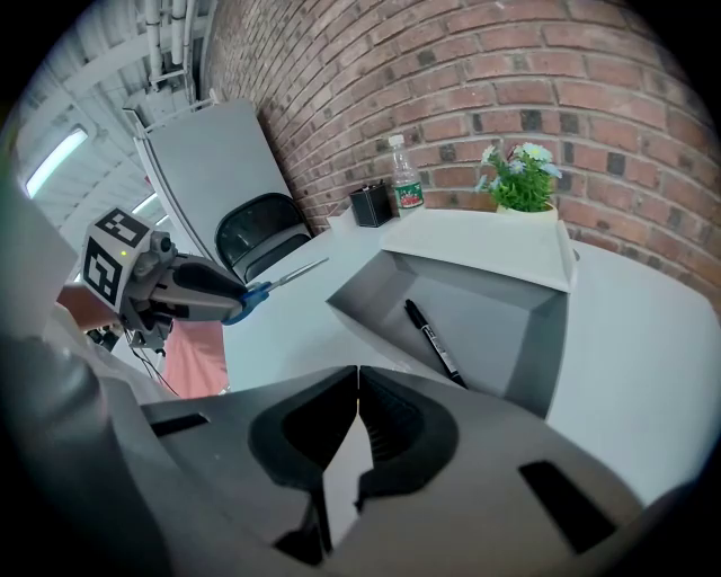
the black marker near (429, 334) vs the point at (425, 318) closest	the black marker near (429, 334)
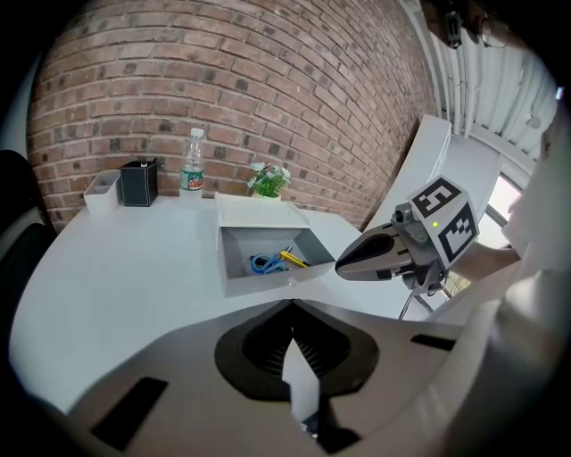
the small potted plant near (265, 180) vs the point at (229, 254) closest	the point at (229, 254)
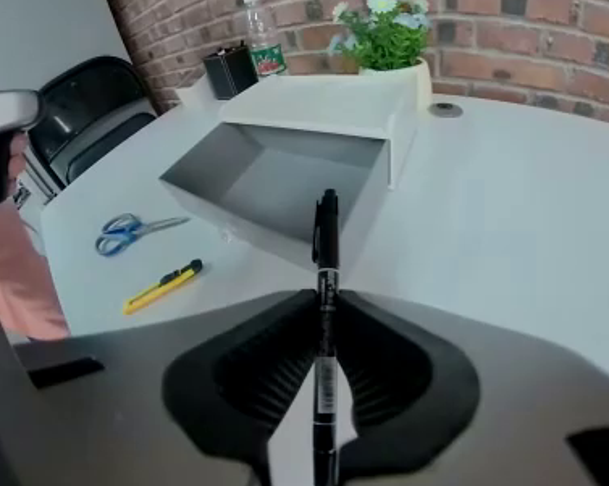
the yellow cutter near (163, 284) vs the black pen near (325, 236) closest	the black pen
